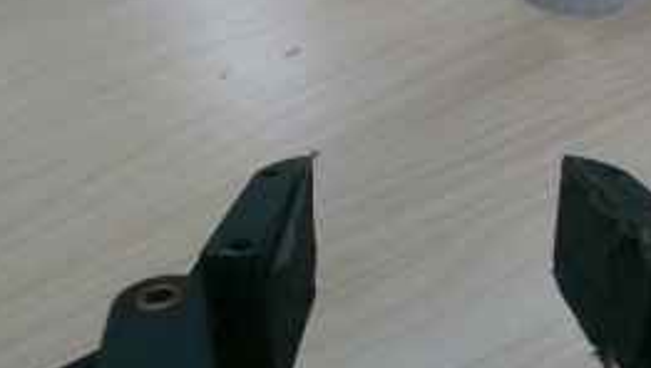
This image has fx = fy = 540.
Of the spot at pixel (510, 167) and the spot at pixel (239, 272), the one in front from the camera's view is the spot at pixel (239, 272).
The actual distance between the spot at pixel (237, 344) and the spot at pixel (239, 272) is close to 0.01m.
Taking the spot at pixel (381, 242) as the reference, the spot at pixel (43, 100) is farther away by 0.07m.
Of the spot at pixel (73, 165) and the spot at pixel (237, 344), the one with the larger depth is the spot at pixel (73, 165).
